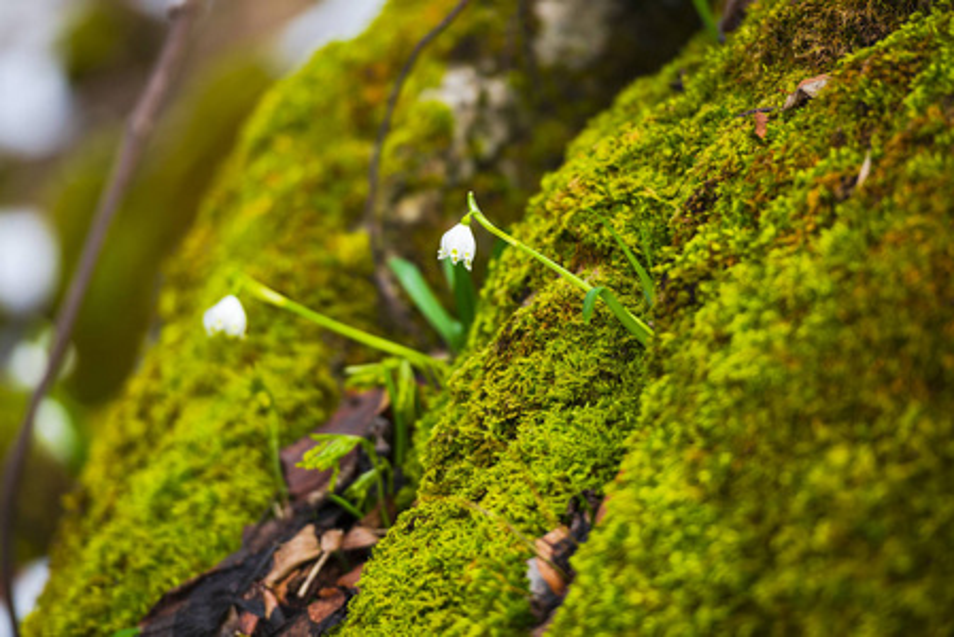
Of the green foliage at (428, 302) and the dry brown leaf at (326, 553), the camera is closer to the dry brown leaf.
